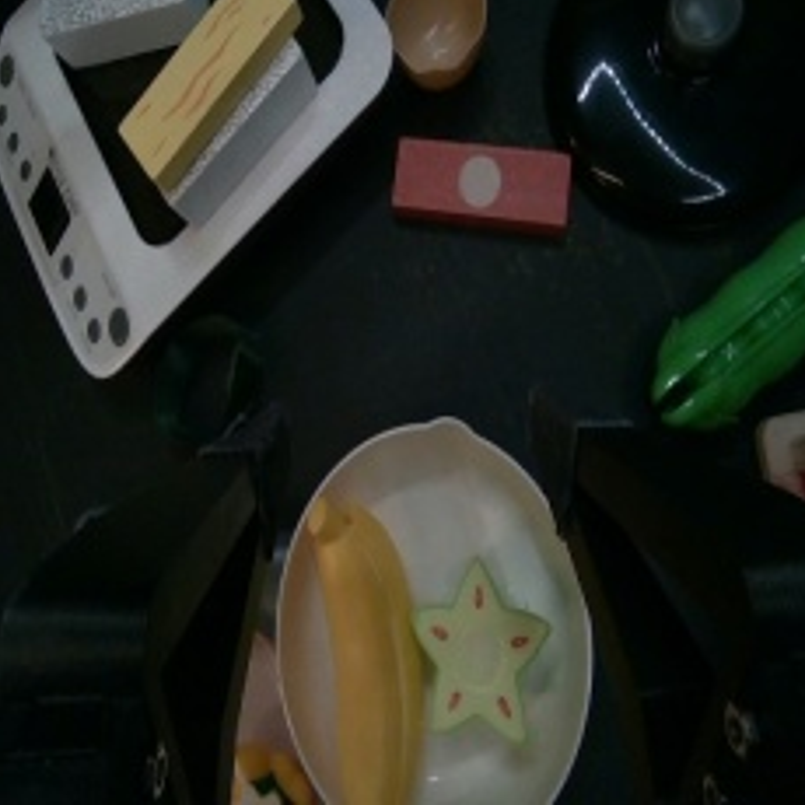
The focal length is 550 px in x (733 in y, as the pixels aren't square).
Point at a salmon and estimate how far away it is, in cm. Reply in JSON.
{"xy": [484, 180], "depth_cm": 23.8}
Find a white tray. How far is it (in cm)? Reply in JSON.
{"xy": [75, 173], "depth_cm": 25.5}
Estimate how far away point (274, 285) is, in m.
0.26
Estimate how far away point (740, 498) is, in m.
0.09
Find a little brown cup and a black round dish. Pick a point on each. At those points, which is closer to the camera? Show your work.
Little brown cup: pixel (446, 15), depth ≈ 24.6 cm
Black round dish: pixel (687, 68), depth ≈ 21.3 cm
Depths: 21.3 < 24.6
Answer: black round dish
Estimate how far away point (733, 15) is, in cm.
20.4
